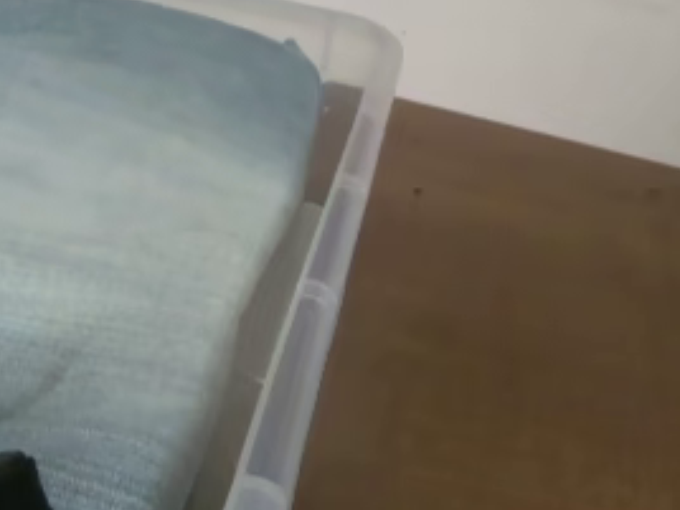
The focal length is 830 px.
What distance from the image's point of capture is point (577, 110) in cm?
60.4

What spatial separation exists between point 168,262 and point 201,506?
0.064 meters

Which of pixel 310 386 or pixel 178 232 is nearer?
pixel 310 386

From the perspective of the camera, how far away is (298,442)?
6.35 inches

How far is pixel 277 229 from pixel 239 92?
0.061m

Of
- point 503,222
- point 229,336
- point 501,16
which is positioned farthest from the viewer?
point 501,16

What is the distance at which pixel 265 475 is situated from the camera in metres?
0.151

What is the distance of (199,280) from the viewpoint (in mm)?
217

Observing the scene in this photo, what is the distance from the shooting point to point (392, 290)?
0.419m

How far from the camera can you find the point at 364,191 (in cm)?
24.0

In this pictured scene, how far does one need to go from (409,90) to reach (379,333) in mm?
290

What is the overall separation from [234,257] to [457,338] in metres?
0.192

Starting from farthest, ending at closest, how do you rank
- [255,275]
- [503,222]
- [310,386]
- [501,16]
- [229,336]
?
[501,16]
[503,222]
[255,275]
[229,336]
[310,386]

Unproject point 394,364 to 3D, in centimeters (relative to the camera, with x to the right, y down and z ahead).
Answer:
(2.6, 4.8, 37.4)

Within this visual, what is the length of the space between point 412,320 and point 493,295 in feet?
0.173

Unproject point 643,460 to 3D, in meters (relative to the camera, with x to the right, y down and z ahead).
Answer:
(0.130, 0.088, 0.345)

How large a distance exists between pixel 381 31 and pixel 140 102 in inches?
4.51

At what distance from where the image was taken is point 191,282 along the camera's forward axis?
0.711 feet

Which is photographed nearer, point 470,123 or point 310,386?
point 310,386

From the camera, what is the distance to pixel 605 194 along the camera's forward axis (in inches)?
21.46

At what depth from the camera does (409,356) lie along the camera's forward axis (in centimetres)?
38.1

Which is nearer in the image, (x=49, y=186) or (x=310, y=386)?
(x=310, y=386)

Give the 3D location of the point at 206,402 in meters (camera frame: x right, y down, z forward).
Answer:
(-0.029, 0.033, 0.193)
